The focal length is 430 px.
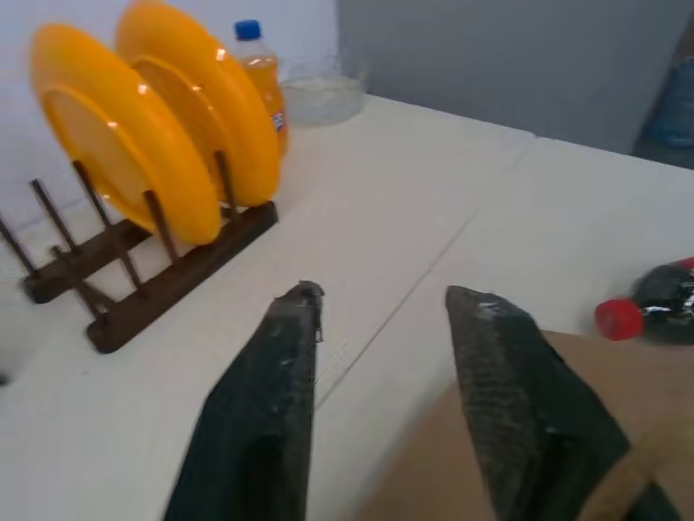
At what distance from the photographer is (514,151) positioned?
53.8 cm

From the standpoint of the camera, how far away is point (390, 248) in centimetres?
40.6

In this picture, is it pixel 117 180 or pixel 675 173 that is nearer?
pixel 117 180

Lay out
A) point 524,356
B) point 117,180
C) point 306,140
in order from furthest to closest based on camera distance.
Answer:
point 306,140, point 117,180, point 524,356

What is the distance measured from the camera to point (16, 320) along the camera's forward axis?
0.35 metres

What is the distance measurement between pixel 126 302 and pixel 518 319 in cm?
33.4

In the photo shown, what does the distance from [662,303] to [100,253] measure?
45.7cm

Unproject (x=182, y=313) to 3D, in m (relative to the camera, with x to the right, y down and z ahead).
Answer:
(-0.137, 0.041, 0.355)

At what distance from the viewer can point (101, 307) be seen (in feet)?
1.15

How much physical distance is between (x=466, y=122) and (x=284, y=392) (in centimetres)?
61.6

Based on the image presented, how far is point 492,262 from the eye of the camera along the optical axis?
38.5 cm

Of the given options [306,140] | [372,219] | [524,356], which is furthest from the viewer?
[306,140]

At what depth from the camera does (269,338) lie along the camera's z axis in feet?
0.24

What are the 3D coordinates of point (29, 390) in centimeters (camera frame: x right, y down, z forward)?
(-22.8, 9.1, 30.3)

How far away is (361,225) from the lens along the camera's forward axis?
1.428ft

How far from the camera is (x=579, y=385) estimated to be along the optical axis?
0.215ft

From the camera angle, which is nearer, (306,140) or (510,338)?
(510,338)

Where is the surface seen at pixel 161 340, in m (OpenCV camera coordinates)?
(-0.146, 0.060, 0.333)

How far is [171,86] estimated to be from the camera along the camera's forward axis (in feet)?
1.08

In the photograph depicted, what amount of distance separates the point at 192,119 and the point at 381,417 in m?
0.27

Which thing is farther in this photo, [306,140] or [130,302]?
[306,140]

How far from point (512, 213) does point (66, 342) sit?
42.1 cm

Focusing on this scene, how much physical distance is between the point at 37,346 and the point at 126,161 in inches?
6.51
